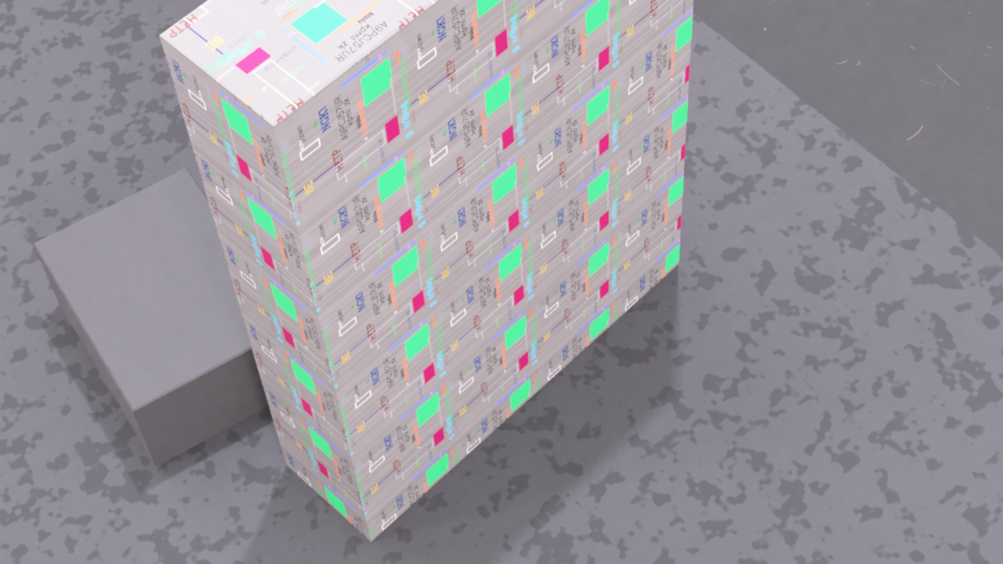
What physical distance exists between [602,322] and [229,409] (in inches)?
6.89

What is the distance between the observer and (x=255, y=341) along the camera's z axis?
2.427ft

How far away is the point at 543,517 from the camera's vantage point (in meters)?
0.810

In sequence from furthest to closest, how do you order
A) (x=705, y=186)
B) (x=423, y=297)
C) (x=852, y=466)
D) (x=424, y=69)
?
(x=705, y=186) > (x=852, y=466) > (x=423, y=297) > (x=424, y=69)

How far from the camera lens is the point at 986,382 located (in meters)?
0.838

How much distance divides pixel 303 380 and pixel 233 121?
0.518ft

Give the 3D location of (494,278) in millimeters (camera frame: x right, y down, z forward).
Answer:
(-3, -1, 745)

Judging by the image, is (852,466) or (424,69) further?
(852,466)

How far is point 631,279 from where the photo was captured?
2.787ft

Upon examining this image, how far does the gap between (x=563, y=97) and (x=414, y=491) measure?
0.673ft

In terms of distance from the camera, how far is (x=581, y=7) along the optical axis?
0.669 metres

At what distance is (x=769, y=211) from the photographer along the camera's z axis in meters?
0.898

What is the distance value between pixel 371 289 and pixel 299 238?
62mm

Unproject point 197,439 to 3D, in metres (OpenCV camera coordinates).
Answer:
(-0.138, 0.071, 0.835)

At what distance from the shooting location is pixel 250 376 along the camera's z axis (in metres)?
0.822

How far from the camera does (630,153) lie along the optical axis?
2.528ft

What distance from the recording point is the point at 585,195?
2.502ft

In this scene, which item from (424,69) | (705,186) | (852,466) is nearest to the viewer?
(424,69)

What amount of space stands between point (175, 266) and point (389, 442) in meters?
0.144

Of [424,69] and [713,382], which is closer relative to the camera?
[424,69]

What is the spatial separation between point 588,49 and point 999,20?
122.3cm

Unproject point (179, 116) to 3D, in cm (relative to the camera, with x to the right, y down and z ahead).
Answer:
(-16.6, -8.5, 94.9)
